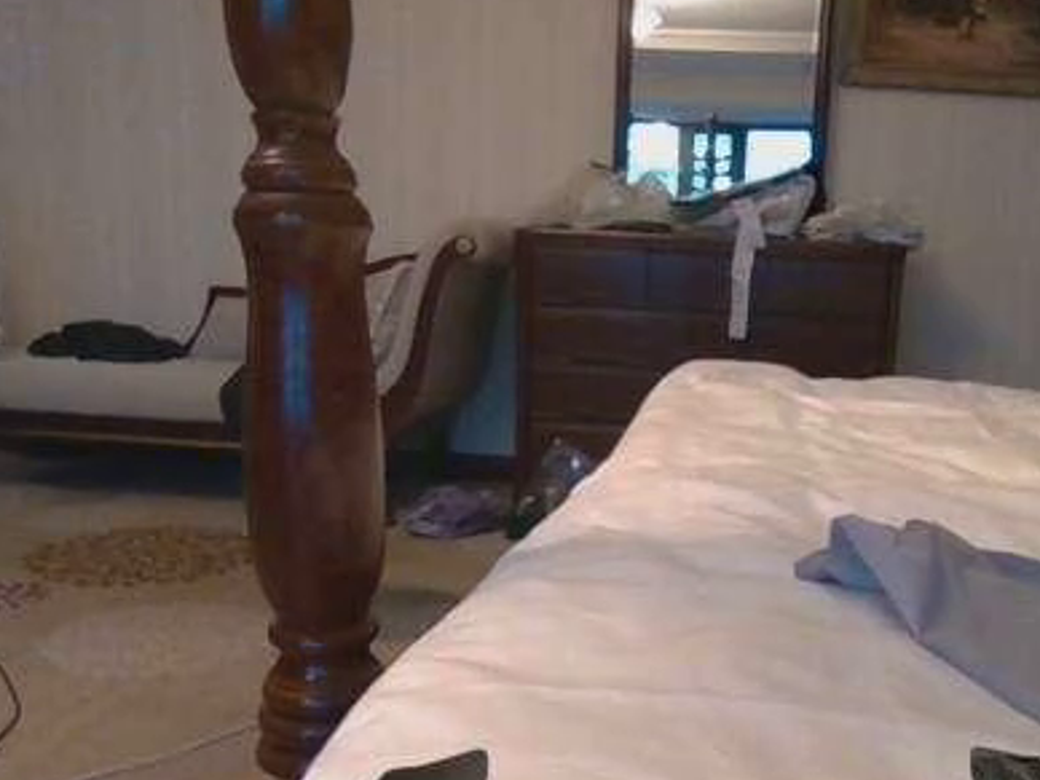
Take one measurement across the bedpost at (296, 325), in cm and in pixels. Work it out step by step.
Physical size ~ 7.3 cm
Endpoints: (249, 328), (361, 323)
Apparent size = sqrt((361 - 249)**2 + (328 - 323)**2) = 112 px
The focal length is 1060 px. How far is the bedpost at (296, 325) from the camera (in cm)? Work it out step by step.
Distance = focal length * physical size / apparent size = 1060 * 7.3 / 112 = 69.1 cm
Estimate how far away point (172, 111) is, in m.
3.63
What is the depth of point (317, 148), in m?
0.69
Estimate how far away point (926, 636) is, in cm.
50.7
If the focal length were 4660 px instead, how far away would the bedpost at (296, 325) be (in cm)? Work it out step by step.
Distance = focal length * physical size / apparent size = 4660 * 7.3 / 112 = 303.7 cm
